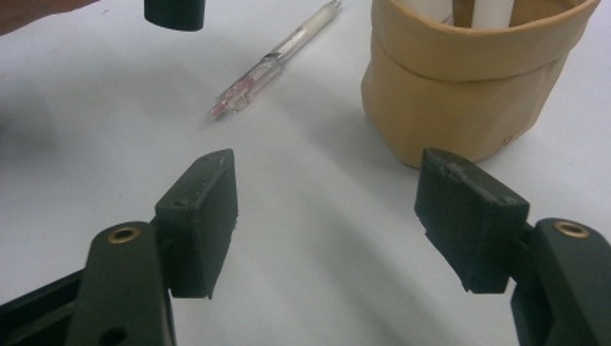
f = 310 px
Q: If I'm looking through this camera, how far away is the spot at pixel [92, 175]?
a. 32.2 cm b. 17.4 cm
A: b
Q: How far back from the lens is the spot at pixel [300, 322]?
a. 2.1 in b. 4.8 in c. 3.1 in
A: b
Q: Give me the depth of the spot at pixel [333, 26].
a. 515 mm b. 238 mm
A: b
